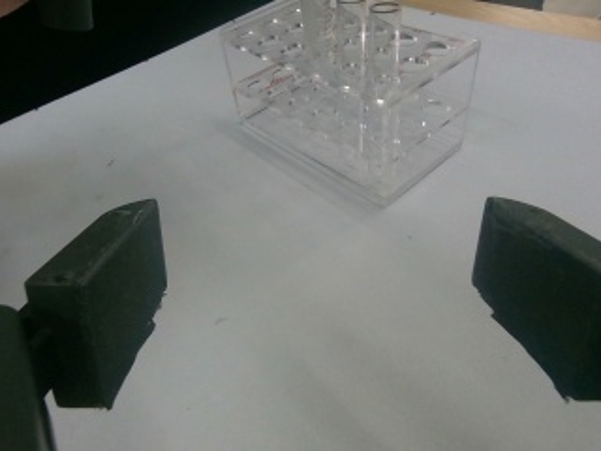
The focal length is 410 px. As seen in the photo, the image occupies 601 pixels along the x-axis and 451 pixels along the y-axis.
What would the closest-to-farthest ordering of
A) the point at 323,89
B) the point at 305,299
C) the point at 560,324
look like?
the point at 560,324 < the point at 305,299 < the point at 323,89

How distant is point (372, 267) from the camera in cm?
22.0

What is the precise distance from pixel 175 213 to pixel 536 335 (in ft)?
0.75

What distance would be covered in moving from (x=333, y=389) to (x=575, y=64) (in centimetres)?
33.3

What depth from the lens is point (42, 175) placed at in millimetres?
315

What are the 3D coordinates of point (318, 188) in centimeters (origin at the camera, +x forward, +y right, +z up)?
(26.9, 1.2, 2.4)

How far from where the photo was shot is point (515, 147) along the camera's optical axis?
27.4 centimetres

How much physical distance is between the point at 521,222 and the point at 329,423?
12.1 cm

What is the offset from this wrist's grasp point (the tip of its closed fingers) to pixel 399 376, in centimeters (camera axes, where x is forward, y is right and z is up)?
(6.5, 3.7, -5.9)

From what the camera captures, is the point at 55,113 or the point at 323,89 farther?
the point at 55,113

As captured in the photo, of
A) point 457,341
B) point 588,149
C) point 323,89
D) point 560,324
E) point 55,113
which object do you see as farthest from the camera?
point 55,113

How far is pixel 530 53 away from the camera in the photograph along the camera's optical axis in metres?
0.36

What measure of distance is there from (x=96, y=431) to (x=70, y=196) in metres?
0.18

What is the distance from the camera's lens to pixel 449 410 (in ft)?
0.54

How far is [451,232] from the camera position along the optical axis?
0.23m

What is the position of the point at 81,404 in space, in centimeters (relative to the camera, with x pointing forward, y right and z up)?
(7.0, -3.8, -3.1)

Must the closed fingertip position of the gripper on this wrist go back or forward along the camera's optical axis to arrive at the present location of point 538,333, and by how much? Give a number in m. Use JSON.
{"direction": "back", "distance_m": 0.030}

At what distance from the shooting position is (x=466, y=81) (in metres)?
0.34

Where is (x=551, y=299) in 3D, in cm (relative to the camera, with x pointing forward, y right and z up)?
(7.9, 4.8, -1.4)

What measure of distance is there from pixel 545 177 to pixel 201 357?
225mm

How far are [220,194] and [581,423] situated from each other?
22.2 centimetres

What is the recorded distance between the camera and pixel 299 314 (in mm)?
205

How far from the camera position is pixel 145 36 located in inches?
24.07

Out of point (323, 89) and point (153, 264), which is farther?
point (323, 89)

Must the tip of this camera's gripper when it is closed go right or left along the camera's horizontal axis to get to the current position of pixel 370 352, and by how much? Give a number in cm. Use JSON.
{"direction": "right", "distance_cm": 2.6}

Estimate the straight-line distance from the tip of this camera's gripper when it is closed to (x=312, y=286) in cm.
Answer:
10.6

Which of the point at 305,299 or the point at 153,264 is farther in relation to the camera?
the point at 305,299
